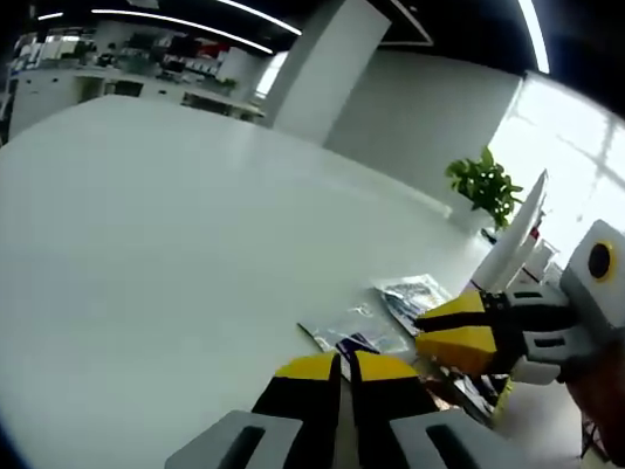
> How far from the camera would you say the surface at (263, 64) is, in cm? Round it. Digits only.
456
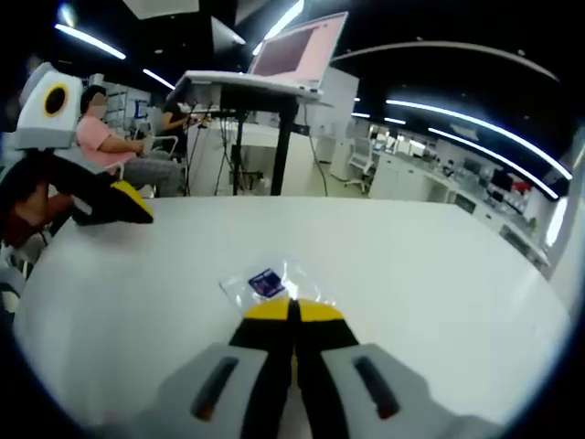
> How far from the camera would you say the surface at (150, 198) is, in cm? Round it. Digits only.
22
